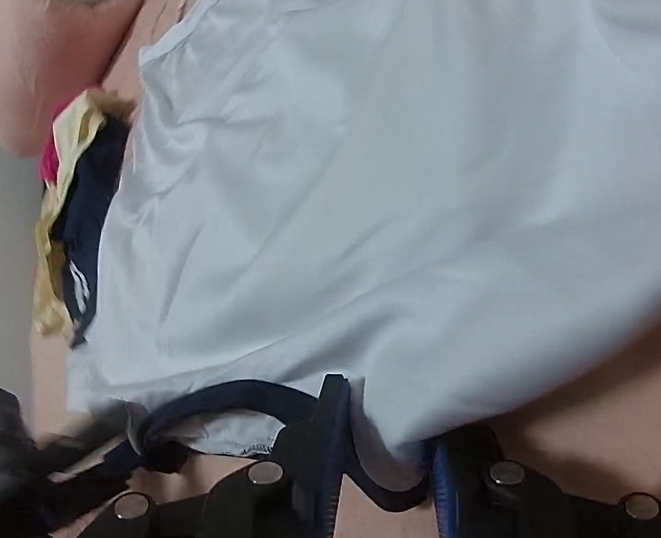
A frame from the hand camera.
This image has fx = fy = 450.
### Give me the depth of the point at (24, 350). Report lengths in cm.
163.2

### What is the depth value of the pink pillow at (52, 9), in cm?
63.7

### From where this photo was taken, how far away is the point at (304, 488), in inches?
3.0

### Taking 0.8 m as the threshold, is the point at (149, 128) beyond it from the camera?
No.

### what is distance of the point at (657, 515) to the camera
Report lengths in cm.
5.4

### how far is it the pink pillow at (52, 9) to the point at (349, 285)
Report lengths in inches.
35.8

